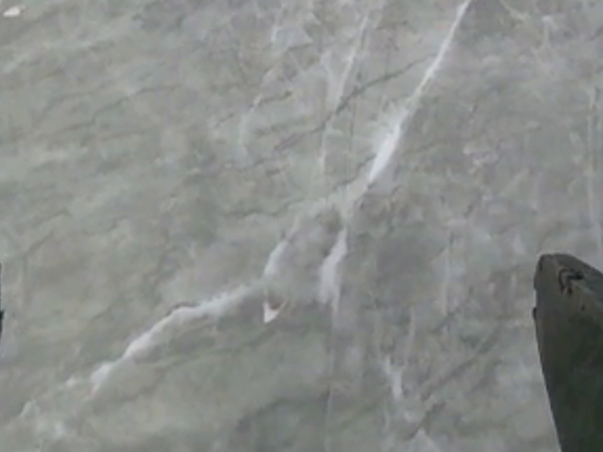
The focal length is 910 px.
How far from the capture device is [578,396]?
12.8cm

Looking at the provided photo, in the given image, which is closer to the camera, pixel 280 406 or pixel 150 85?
pixel 280 406

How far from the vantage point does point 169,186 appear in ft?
0.855

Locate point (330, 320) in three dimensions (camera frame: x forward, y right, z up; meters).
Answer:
(0.241, 0.008, -0.024)

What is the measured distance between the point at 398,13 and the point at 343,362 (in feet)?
0.373

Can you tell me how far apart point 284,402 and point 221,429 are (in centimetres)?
1.7

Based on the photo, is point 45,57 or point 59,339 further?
point 45,57

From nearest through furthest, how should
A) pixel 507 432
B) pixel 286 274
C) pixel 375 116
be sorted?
pixel 507 432
pixel 286 274
pixel 375 116

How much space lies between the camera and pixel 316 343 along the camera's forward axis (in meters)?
0.238

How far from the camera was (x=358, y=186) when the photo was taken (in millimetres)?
257

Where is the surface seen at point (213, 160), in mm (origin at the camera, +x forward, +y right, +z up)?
(264, -26, 19)

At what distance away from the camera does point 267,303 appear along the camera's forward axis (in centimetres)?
24.4

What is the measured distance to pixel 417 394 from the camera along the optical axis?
0.759 ft

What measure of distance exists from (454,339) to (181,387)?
0.232 ft

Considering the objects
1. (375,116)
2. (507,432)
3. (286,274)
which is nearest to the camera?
(507,432)

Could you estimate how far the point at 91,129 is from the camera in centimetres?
27.1

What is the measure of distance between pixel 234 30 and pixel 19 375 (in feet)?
0.398

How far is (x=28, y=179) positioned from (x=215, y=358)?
0.079 m

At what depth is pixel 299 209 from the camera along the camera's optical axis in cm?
25.5

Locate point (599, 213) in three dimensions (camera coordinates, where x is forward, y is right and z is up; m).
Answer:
(0.250, 0.081, 0.004)

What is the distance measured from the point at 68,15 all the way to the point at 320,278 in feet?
0.404

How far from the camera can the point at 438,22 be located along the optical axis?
28.1 cm

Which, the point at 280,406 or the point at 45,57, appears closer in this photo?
the point at 280,406
